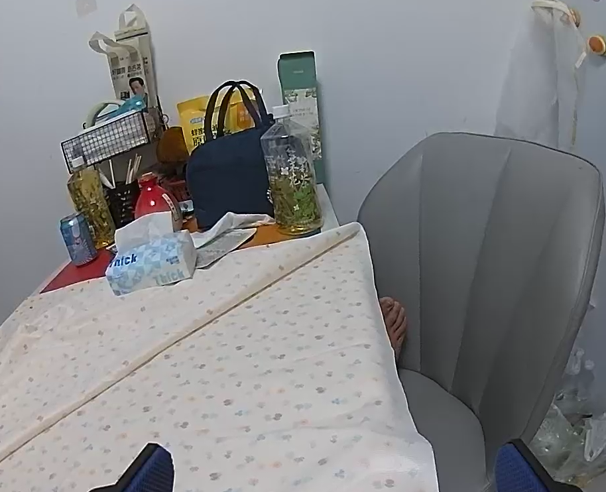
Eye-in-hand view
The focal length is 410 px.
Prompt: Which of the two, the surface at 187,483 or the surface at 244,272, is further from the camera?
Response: The surface at 244,272

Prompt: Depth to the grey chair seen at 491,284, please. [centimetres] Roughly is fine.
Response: 60 cm

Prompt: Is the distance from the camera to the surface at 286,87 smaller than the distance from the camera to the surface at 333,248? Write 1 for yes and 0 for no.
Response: 0

